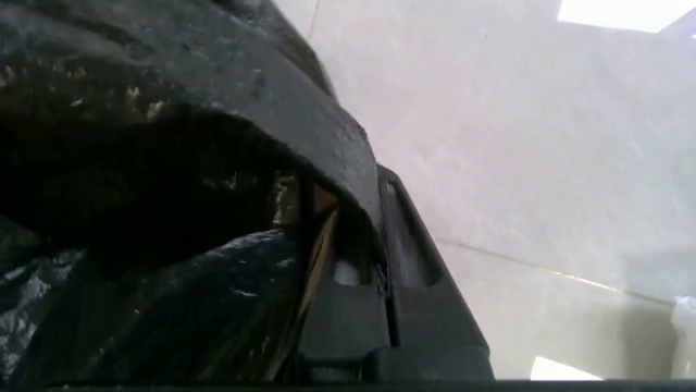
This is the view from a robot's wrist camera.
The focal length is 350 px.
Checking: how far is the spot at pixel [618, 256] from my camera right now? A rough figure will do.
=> Roughly 29cm
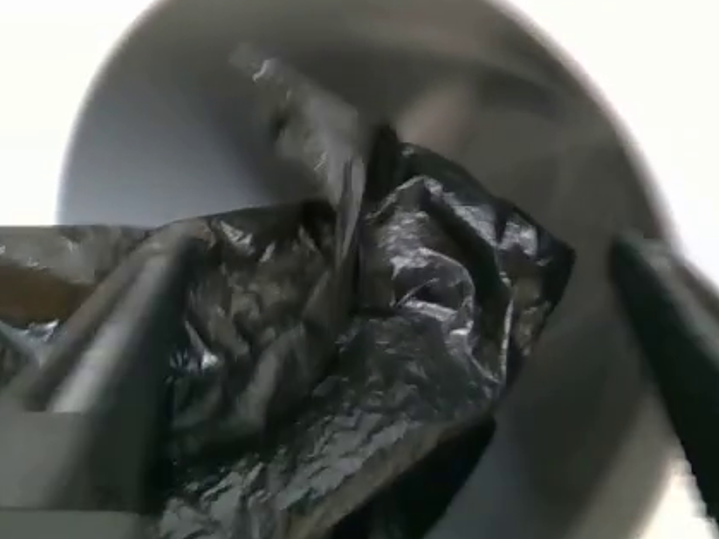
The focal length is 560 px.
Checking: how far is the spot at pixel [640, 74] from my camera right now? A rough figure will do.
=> Roughly 31cm
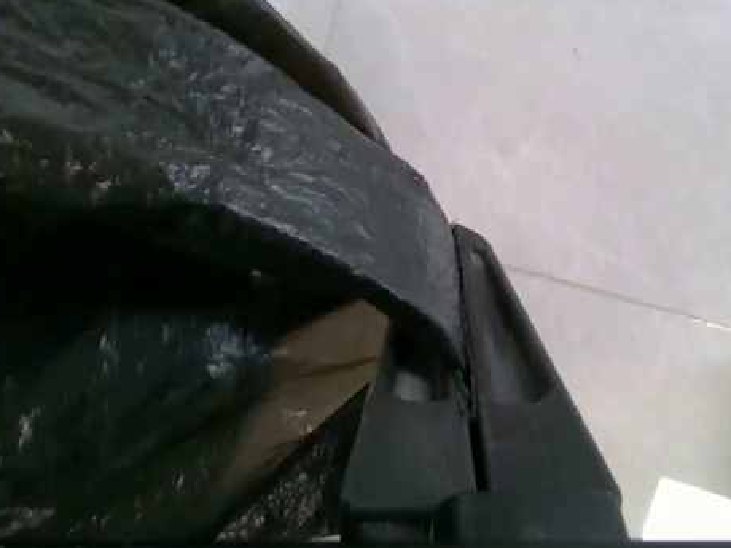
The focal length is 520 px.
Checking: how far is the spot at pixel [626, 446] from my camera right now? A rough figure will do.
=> Roughly 31cm
